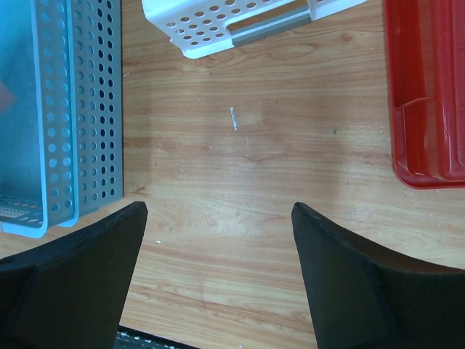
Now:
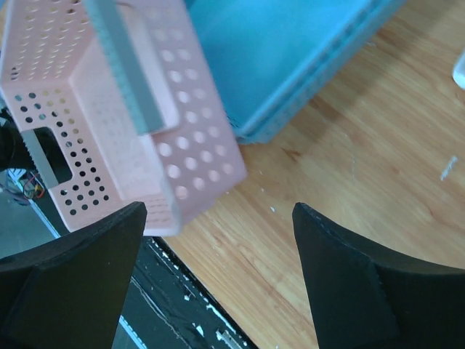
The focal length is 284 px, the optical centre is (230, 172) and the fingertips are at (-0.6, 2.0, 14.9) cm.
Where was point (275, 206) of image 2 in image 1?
[158, 238]
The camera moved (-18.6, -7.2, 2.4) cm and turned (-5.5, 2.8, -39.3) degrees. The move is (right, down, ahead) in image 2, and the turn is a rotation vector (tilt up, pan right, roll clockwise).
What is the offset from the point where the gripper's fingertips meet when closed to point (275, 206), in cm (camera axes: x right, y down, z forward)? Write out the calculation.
Same point in image 1: (158, 238)
Lens distortion: small
Corrected for the turn = (158, 238) rotated by (5.5, -2.8, 39.3) degrees = (128, 148)
Shift in x = 128 - 275 = -147 px
Pixels from centre = 128 - 230 = -102 px
Depth = (focal length · move right - pixels from centre · move ahead) / shift = (284 · (-18.6) - (-102) · 2.4) / (-147) = (-5282.4 - (-244.8)) / (-147) = -5037.6 / (-147) = 34.3 cm
Right of the camera = (x - centre x) · depth / focal length = (275 - 230) · 34.3 / 284 = 5.4 cm
Down from the camera = (y - centre y) · depth / focal length = (206 - 172) · 34.3 / 284 = 4.1 cm
Offset = (right, down, depth) - fingertips = (5.4, 4.1, 34.3) - (-0.6, 2.0, 14.9) = (6.0, 2.1, 19.4) cm
If I closed now, would that point be between the fingertips? no
